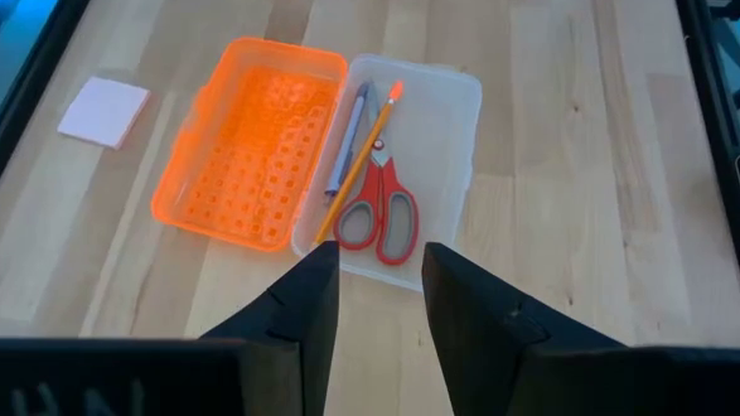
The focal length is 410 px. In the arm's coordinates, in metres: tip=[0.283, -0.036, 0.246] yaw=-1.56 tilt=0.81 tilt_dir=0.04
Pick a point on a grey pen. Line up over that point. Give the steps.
Grey pen: pixel (346, 150)
Going straight down, the gripper lands at: (368, 352)
Error right in the picture ≈ -0.017 m
Error up in the picture ≈ 0.184 m
Picture right, in the arm's axes = (cos(yaw), sin(yaw)) = (cos(-1.56), sin(-1.56)) = (0.011, -1.000)
Picture up, in the arm's axes = (-sin(yaw), cos(yaw)) = (1.000, 0.011)
Move = error right * picture right + error up * picture up = -0.017 * (0.011, -1.000) + 0.184 * (1.000, 0.011) = (0.184, 0.019) m
Goal = tip + move = (0.283, -0.036) + (0.184, 0.019) = (0.467, -0.017) m
Length of the move = sqrt(0.184^2 + 0.019^2) = 0.185 m
Lined up before moving (within 0.02 m)? 0.185 >= 0.02, so no
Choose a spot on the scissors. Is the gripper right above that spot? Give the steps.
Scissors: pixel (385, 203)
Going straight down, the gripper lands at: (368, 352)
Error right in the picture ≈ 0.018 m
Error up in the picture ≈ 0.129 m
Picture right, in the arm's axes = (cos(yaw), sin(yaw)) = (cos(-1.56), sin(-1.56)) = (0.011, -1.000)
Picture up, in the arm's axes = (-sin(yaw), cos(yaw)) = (1.000, 0.011)
Move = error right * picture right + error up * picture up = 0.018 * (0.011, -1.000) + 0.129 * (1.000, 0.011) = (0.129, -0.017) m
Goal = tip + move = (0.283, -0.036) + (0.129, -0.017) = (0.412, -0.053) m
Length of the move = sqrt(0.129^2 + (-0.017)^2) = 0.130 m
Lined up (within 0.02 m)? 0.130 >= 0.02, so no
